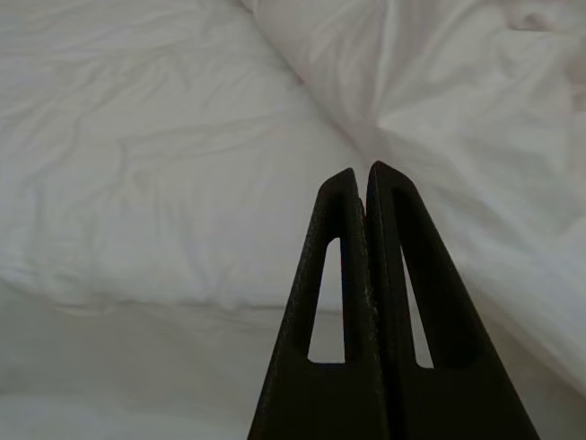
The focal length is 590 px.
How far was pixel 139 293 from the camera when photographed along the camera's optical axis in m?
0.473

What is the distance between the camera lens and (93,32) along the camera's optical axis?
0.718 meters

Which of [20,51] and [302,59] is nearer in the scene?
[302,59]

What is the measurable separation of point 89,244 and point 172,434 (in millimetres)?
226

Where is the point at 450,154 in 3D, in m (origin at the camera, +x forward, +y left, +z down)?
(0.302, -0.082, -0.034)

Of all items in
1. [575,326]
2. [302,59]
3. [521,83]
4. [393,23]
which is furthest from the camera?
[302,59]

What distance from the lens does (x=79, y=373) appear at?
0.572 m

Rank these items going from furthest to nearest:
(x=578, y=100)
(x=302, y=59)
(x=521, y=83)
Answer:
(x=302, y=59)
(x=578, y=100)
(x=521, y=83)

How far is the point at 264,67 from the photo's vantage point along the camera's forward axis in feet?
2.070

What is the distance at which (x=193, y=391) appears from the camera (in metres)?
0.549

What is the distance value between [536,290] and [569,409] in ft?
0.575

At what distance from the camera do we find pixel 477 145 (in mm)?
301

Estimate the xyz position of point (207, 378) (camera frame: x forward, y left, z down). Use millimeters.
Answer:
(528, 76, 141)

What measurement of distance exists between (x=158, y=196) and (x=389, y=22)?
0.238m

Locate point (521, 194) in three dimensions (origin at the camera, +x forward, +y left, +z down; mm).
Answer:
(294, -116, -13)

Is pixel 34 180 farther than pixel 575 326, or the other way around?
pixel 34 180

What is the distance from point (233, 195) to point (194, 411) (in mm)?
226

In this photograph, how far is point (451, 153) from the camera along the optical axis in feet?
0.994

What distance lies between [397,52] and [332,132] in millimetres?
173

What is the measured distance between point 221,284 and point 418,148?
0.706 ft

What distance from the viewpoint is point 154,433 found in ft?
1.960

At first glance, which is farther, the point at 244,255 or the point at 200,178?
the point at 200,178

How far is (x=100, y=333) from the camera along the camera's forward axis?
51.2 centimetres
